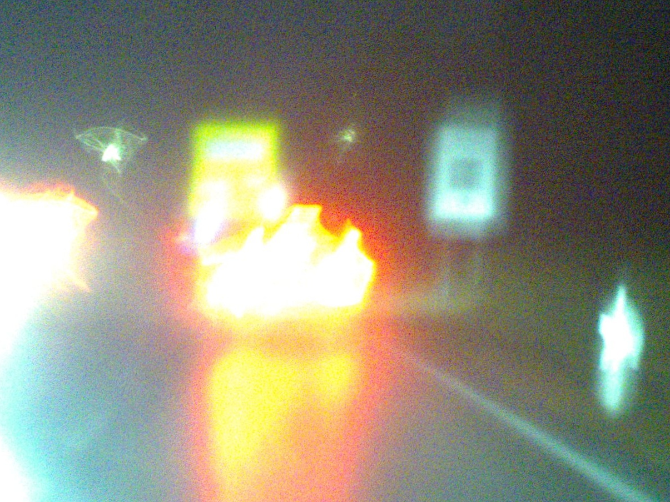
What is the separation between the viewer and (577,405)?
58.3ft

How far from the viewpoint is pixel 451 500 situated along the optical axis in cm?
1120

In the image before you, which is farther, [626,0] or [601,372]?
[626,0]

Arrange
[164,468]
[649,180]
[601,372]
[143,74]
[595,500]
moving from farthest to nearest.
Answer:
1. [143,74]
2. [649,180]
3. [601,372]
4. [164,468]
5. [595,500]

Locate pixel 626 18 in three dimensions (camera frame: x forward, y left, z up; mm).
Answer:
(36002, -5516, 4368)

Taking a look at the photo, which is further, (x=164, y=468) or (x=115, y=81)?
(x=115, y=81)

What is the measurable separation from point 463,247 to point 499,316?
1473 mm

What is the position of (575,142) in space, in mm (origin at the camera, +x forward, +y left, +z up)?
(35921, -4543, 2028)

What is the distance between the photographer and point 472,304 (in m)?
36.0

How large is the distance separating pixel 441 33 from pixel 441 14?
34 centimetres

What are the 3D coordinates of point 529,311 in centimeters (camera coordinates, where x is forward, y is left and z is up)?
(3592, -366, -115)

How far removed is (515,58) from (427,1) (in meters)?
1.97

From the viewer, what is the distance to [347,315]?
2580 centimetres

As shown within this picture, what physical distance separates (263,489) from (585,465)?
2588 millimetres

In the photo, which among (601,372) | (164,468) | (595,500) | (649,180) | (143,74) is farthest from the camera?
(143,74)

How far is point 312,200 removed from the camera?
7204cm

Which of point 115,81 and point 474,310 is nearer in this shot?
point 474,310

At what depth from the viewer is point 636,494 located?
11.5m

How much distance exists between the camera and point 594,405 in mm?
16749

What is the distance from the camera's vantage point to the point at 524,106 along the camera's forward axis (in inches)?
1414

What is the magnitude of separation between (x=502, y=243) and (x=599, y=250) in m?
5.18

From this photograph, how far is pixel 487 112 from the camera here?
118 feet

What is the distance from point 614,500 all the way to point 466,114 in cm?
2476
